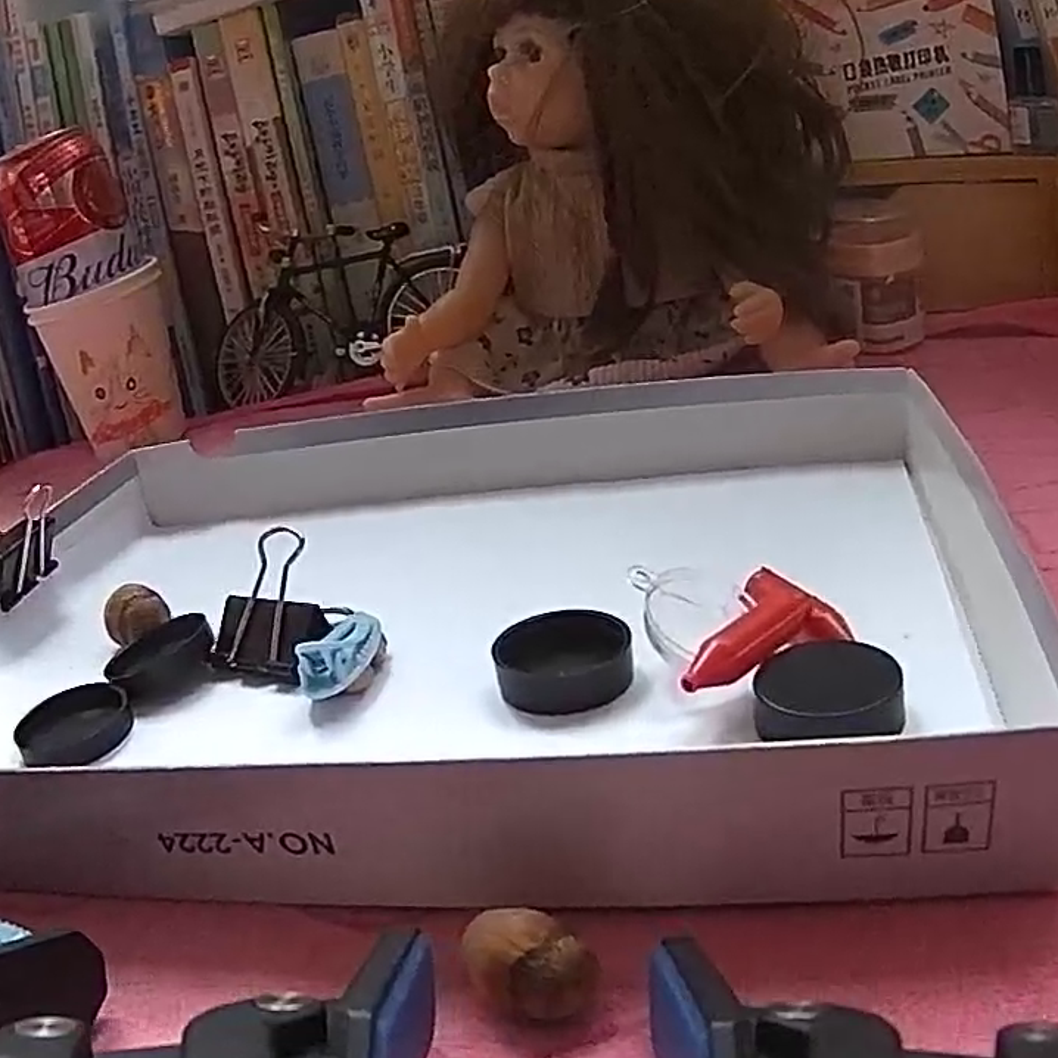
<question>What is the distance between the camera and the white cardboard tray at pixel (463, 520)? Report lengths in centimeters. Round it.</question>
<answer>37 cm or so.</answer>
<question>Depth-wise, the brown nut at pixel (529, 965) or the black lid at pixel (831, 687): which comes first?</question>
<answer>I'd say the brown nut.</answer>
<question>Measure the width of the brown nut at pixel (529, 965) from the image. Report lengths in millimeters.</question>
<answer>Looks like 24 mm.</answer>
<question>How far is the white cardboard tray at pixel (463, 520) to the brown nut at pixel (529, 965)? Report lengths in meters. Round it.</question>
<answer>Around 0.22 m, point to point.</answer>
